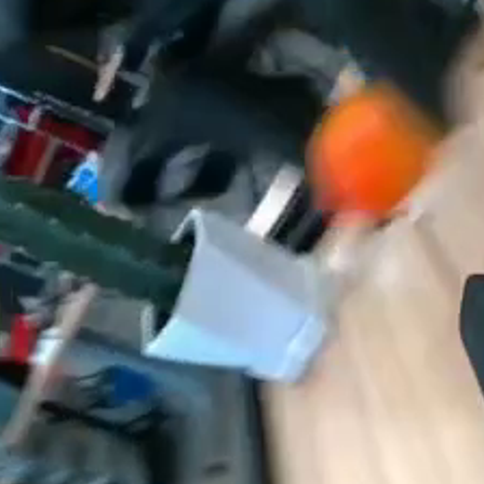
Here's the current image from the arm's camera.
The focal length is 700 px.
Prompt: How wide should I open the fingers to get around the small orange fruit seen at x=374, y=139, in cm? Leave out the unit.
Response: 3.3

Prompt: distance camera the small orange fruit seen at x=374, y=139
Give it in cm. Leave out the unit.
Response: 16.7

